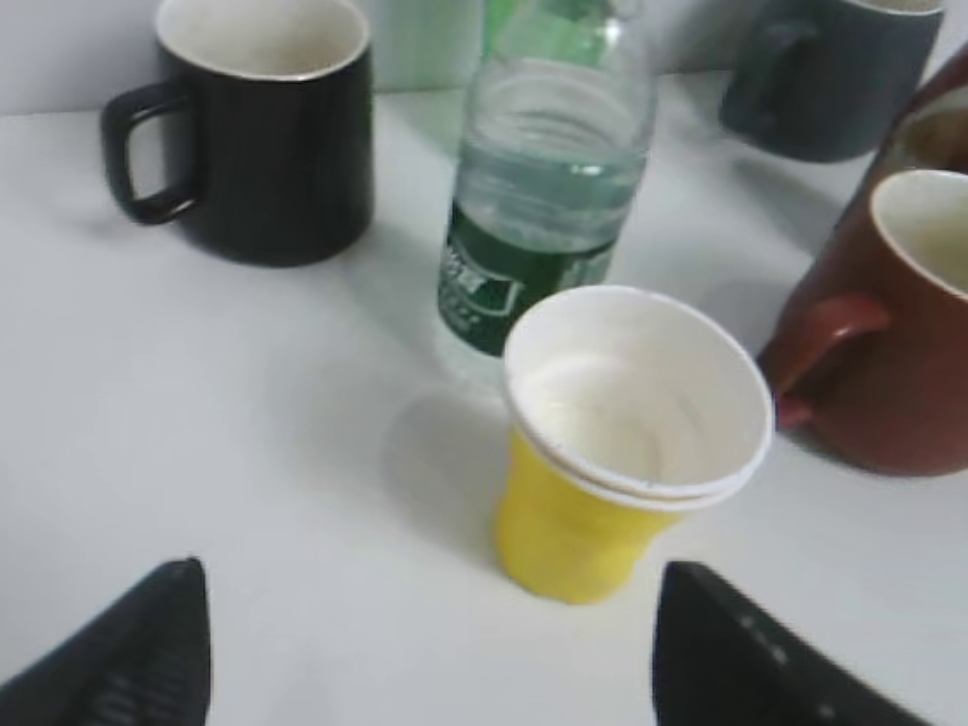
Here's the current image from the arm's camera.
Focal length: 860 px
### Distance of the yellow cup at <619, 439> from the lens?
Approximately 26.0 cm.

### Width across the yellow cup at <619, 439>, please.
Approximately 6.4 cm.

